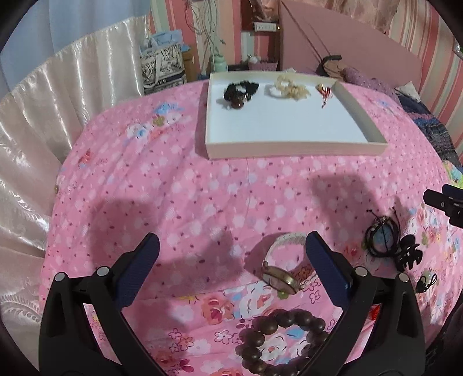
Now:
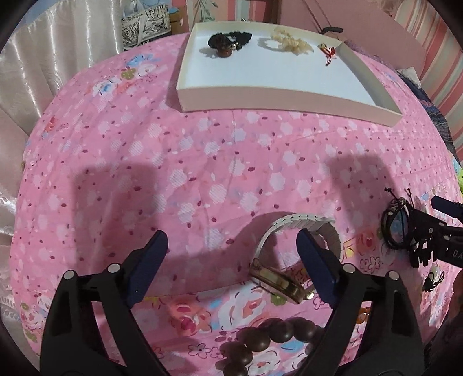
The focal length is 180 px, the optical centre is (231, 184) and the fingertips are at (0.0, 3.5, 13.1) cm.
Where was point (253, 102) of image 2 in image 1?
[262, 152]
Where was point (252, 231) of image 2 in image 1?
[263, 246]
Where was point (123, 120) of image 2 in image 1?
[160, 163]
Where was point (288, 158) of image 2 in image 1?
[288, 194]
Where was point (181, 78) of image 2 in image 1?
[207, 134]
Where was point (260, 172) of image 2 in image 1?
[267, 205]
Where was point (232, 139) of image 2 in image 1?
[247, 181]
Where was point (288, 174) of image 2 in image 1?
[288, 205]
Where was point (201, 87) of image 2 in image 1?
[223, 143]
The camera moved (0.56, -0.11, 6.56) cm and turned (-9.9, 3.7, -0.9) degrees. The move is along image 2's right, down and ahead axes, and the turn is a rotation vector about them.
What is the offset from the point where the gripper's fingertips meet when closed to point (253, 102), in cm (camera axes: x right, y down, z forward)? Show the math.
In image 1: (262, 152)
Lens distortion: too large to triangulate
Estimated depth: about 17.4 cm
Right of the camera: about 2.4 cm
Down from the camera: about -8.7 cm
Offset = (right, down, depth) - fingertips = (2.4, -8.7, 17.4) - (0.0, 3.5, 13.1) = (2.4, -12.2, 4.3) cm
Would closing now pinch that exact spot? no
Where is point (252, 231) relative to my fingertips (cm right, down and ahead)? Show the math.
In image 1: (263, 246)
Lens distortion: too large to triangulate
Estimated depth: about 13.7 cm
Right of the camera: about 1.7 cm
Down from the camera: about 3.7 cm
Offset = (right, down, depth) - fingertips = (1.7, 3.7, 13.7) - (0.0, 3.5, 13.1) = (1.7, 0.2, 0.6) cm
Would closing now pinch that exact spot? maybe
